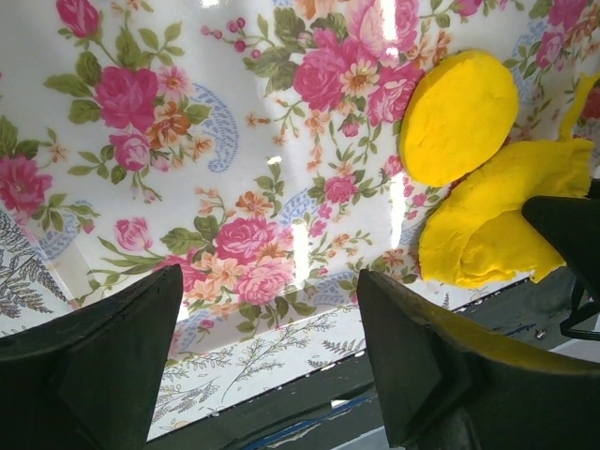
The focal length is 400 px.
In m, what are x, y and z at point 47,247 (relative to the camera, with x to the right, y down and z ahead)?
(-0.103, 0.009, 0.157)

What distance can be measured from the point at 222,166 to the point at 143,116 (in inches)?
1.54

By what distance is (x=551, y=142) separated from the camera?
21.7 cm

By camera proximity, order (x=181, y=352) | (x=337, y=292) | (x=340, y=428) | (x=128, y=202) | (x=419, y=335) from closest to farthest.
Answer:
(x=419, y=335)
(x=128, y=202)
(x=181, y=352)
(x=337, y=292)
(x=340, y=428)

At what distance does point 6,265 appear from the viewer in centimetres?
17.1

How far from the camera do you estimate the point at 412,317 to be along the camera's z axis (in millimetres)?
96

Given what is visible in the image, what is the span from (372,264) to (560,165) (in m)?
0.11

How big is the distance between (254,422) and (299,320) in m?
0.13

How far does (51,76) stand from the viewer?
13.7 cm

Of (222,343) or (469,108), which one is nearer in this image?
(469,108)

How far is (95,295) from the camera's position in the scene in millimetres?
186

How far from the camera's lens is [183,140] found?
166 mm

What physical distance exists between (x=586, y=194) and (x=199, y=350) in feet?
0.73

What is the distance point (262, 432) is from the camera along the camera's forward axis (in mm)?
317

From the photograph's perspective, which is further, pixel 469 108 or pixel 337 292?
pixel 337 292

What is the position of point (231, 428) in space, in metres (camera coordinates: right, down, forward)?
(-0.053, 0.155, 0.301)

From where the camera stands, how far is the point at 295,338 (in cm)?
26.8

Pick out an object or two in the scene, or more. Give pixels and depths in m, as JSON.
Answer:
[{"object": "neat round yellow dumpling wrapper", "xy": [457, 114], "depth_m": 0.194}, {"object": "irregular yellow dough", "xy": [498, 225], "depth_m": 0.235}]
